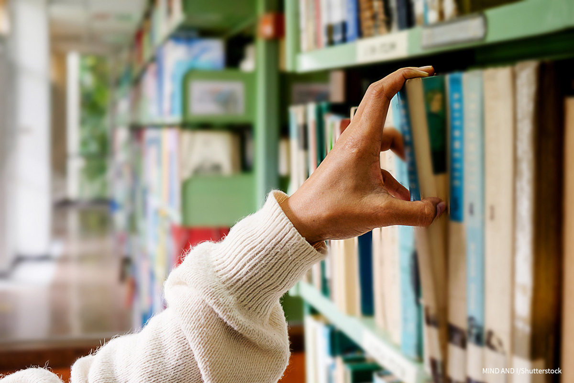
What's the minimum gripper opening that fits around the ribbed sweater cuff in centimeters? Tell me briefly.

About 7.7 centimeters.

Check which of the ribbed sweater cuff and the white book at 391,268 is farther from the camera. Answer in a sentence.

The white book is farther.

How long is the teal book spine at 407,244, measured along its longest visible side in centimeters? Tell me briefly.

Somewhere around 23.3 centimeters.

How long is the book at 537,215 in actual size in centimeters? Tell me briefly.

Probably 23.2 centimeters.

